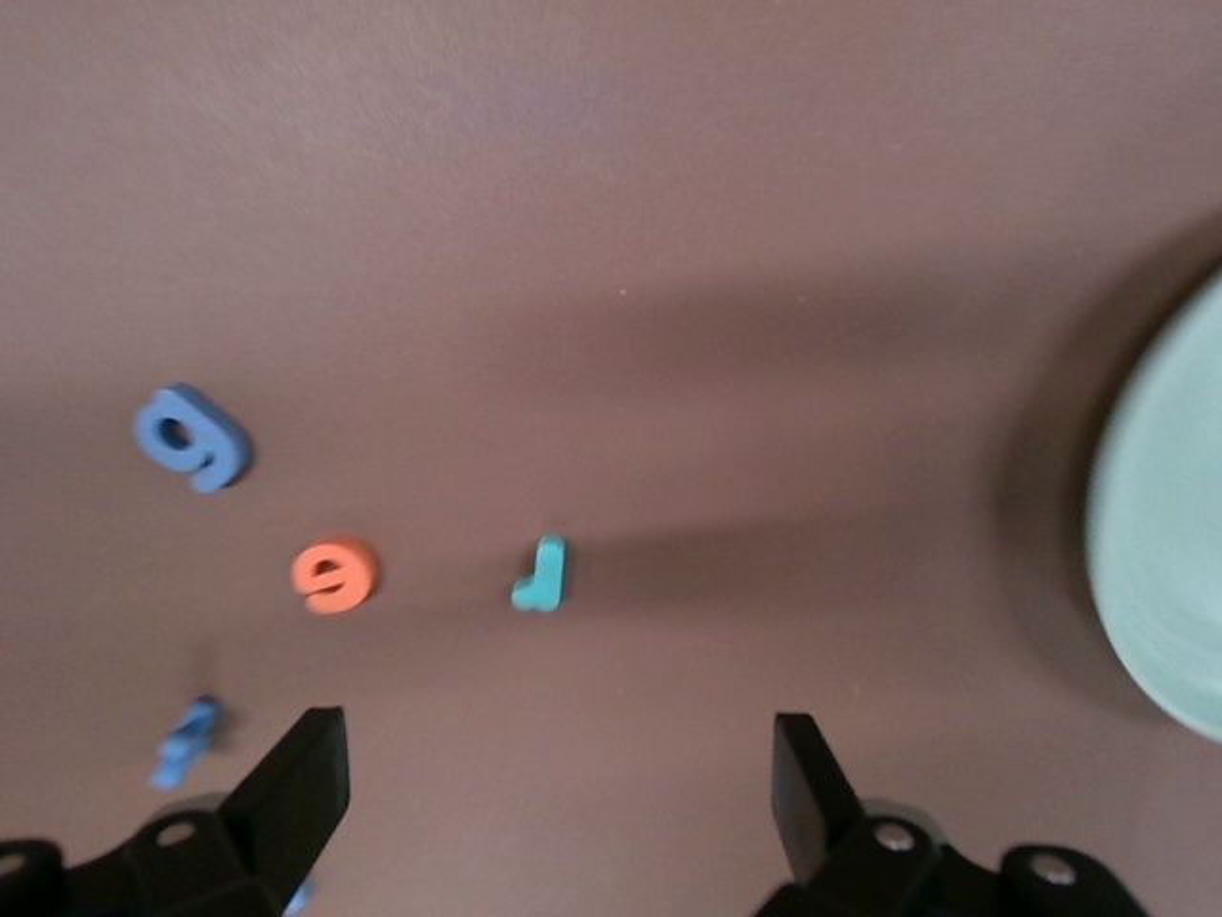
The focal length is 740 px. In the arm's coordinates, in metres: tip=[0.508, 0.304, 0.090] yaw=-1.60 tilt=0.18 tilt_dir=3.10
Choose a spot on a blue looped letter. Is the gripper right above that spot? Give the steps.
Blue looped letter: at (180, 428)
Spot straight below the gripper: (582, 550)
Gap right in the picture: about -0.130 m
Gap up in the picture: about 0.046 m
Picture right, in the arm's axes = (cos(yaw), sin(yaw)) = (cos(-1.60), sin(-1.60)) = (-0.029, -1.000)
Picture up, in the arm's axes = (-sin(yaw), cos(yaw)) = (1.000, -0.029)
Move = gap right * picture right + gap up * picture up = -0.130 * (-0.029, -1.000) + 0.046 * (1.000, -0.029) = (0.050, 0.129) m
New position = tip + move = (0.508, 0.304) + (0.050, 0.129) = (0.558, 0.433) m
Length of the move = sqrt(0.050^2 + 0.129^2) = 0.138 m
Lined up (within 0.02 m)? 0.138 >= 0.02, so no
